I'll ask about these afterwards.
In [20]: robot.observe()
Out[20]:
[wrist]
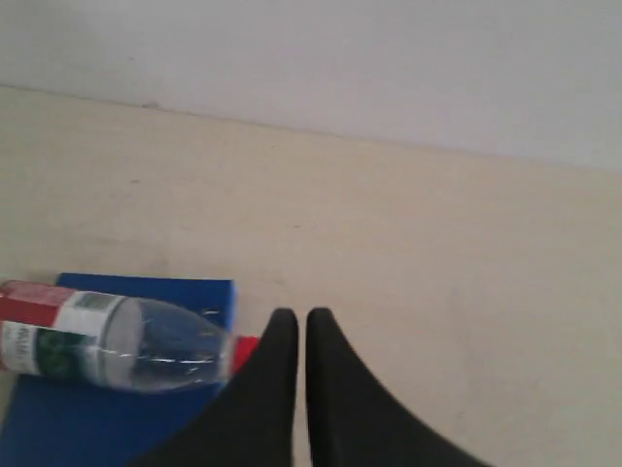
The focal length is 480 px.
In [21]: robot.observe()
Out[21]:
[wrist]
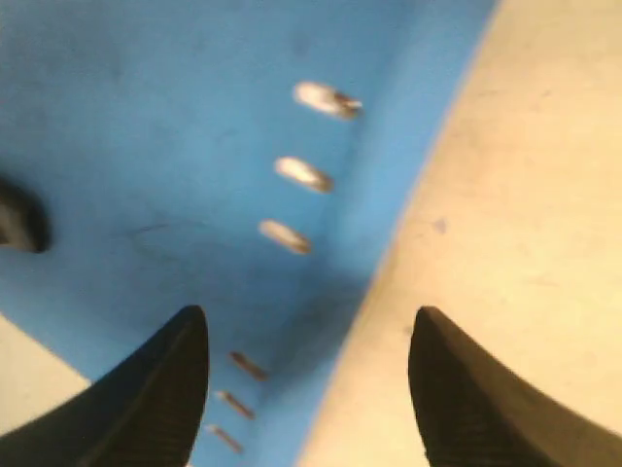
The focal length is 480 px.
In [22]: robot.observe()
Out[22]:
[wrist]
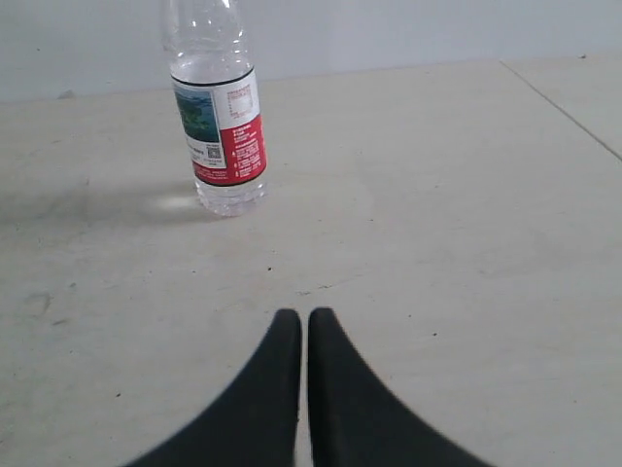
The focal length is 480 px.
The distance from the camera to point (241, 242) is 393 millimetres.
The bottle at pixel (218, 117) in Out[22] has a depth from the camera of 360 millimetres.
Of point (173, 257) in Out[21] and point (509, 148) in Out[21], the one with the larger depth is point (173, 257) in Out[21].
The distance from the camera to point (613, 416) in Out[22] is 265 millimetres.
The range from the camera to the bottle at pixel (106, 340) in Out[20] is 315 millimetres.
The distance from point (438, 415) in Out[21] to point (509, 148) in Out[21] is 79 millimetres.
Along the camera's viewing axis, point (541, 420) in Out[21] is 71 millimetres out.
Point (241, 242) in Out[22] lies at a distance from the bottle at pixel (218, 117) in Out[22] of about 102 millimetres.
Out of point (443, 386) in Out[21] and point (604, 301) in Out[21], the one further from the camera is point (604, 301) in Out[21].
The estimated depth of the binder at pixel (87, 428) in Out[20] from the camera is 335 millimetres.
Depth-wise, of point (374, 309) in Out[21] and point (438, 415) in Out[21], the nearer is point (438, 415) in Out[21].
